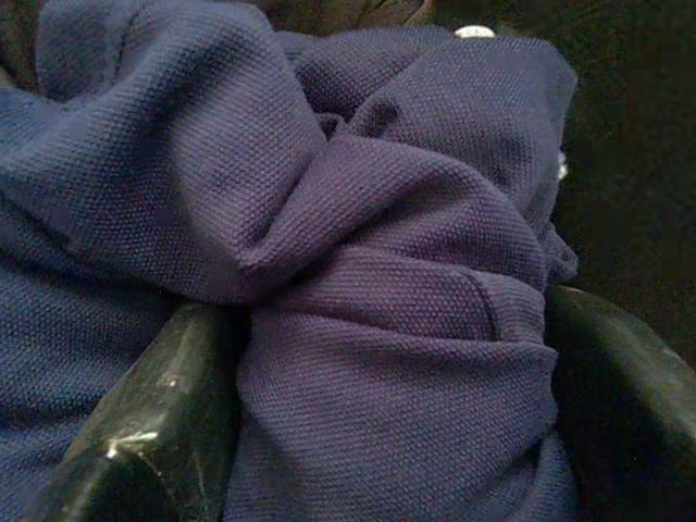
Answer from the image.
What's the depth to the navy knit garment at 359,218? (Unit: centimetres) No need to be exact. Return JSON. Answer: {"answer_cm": 6}
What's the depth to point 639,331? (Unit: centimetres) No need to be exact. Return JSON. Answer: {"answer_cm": 7}
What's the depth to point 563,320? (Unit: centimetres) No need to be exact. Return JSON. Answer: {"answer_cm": 8}
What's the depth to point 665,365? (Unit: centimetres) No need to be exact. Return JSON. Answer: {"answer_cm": 6}
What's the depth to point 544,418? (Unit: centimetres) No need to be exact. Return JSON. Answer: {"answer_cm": 7}
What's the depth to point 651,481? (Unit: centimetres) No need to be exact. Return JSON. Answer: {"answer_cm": 6}
